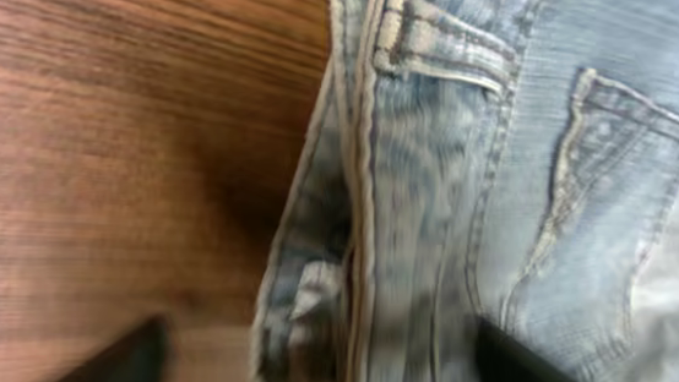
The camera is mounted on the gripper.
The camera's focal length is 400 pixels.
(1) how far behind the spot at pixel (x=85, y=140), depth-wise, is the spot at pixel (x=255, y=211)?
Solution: The spot at pixel (x=255, y=211) is farther by 2.7 centimeters.
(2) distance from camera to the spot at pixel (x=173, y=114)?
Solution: 9.8 centimeters, roughly.
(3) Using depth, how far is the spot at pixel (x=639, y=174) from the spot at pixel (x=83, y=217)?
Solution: ~22.8 centimeters
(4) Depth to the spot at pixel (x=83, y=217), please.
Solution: Estimated at 9.4 centimeters.
